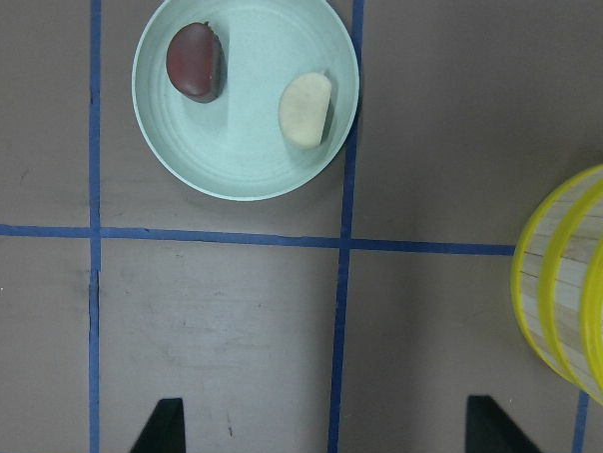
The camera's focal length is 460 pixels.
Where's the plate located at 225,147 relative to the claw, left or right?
left
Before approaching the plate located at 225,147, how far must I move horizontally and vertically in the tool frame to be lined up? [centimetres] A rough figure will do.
left 7 centimetres; up 12 centimetres
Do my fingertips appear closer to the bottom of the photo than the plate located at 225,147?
yes
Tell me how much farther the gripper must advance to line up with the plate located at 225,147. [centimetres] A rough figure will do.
28 centimetres
